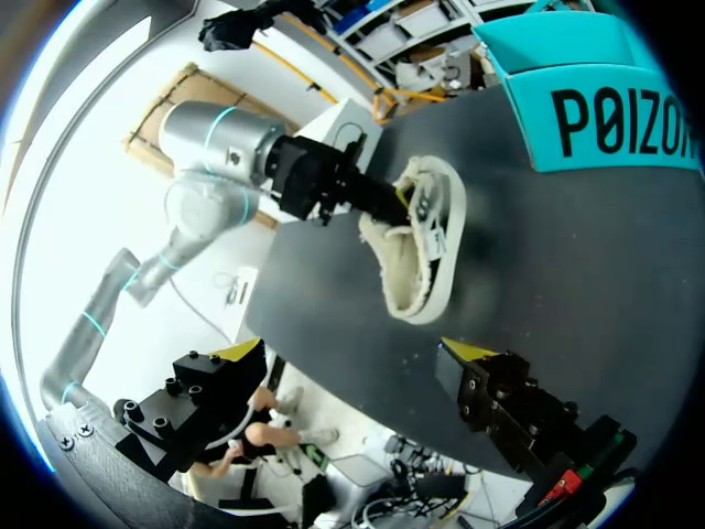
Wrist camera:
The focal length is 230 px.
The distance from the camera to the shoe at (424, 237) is 25.3 cm.
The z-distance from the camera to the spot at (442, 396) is 22.8 cm.
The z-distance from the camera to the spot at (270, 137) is 23.7 cm.
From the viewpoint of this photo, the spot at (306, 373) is 41.1 cm away.
